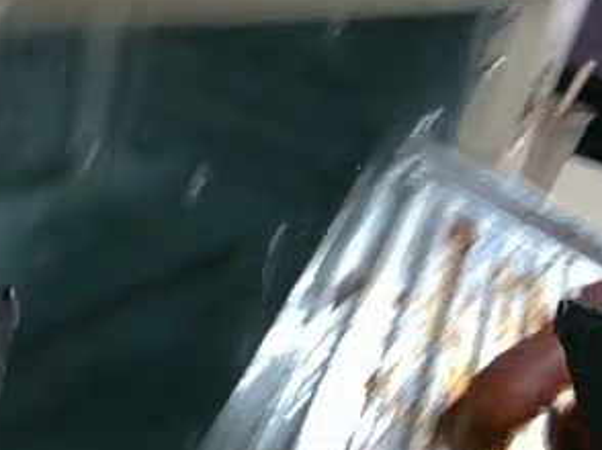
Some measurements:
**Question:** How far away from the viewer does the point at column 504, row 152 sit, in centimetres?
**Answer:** 37.2 centimetres

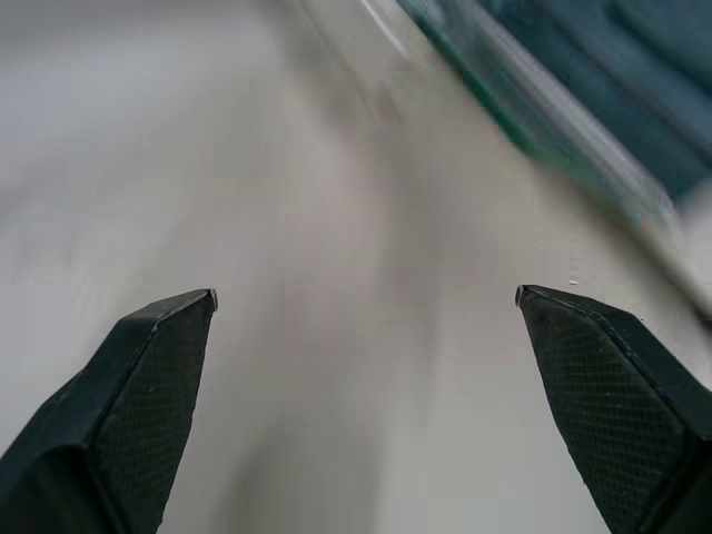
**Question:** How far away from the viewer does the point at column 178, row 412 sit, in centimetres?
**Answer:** 7.9 centimetres

